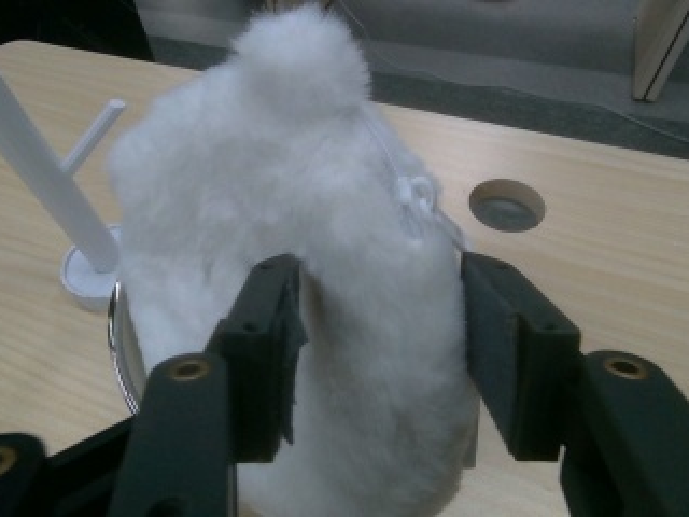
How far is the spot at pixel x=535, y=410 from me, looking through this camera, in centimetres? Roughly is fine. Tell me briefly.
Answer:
From the lens, the spot at pixel x=535, y=410 is about 7cm away.
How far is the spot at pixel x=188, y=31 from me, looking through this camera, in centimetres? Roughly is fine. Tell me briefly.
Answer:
From the lens, the spot at pixel x=188, y=31 is about 176cm away.
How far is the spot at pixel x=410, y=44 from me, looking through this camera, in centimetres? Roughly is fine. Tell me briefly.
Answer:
From the lens, the spot at pixel x=410, y=44 is about 167cm away.
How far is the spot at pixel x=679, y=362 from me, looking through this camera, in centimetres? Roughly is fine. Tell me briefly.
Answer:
From the lens, the spot at pixel x=679, y=362 is about 24cm away.
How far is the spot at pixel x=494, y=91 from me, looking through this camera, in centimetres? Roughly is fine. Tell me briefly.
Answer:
From the lens, the spot at pixel x=494, y=91 is about 147cm away.
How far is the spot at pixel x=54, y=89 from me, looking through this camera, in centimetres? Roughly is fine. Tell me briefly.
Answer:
From the lens, the spot at pixel x=54, y=89 is about 44cm away.
